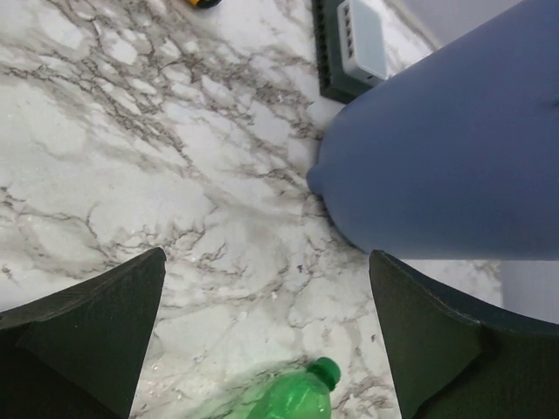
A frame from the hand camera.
**Direction check: does moving the blue bin at pixel x=438, y=166 to the green bottle at pixel x=300, y=394 mean going left or right in the image?**
left

**To reach the green bottle at pixel x=300, y=394 in this image, which way should the blue bin at pixel x=438, y=166 go vertically?**
down

